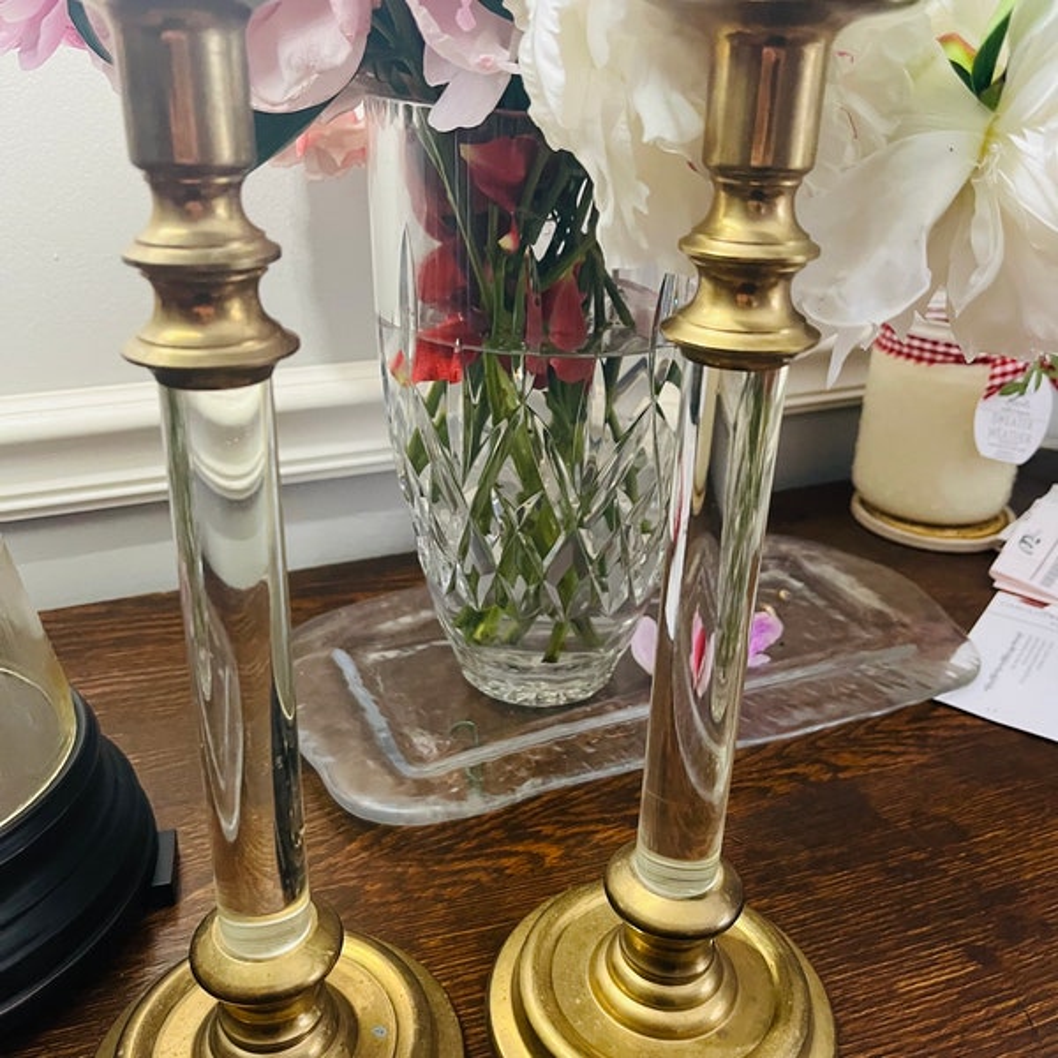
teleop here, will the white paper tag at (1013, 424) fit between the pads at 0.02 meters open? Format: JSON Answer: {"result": false}
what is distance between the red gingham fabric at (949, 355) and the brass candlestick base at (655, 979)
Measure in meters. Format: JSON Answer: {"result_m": 0.42}
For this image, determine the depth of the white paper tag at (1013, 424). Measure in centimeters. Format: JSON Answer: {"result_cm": 86}
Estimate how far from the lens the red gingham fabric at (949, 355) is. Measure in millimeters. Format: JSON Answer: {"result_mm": 867}
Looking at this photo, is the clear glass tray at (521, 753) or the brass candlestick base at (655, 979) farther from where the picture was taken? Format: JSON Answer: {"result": "clear glass tray"}
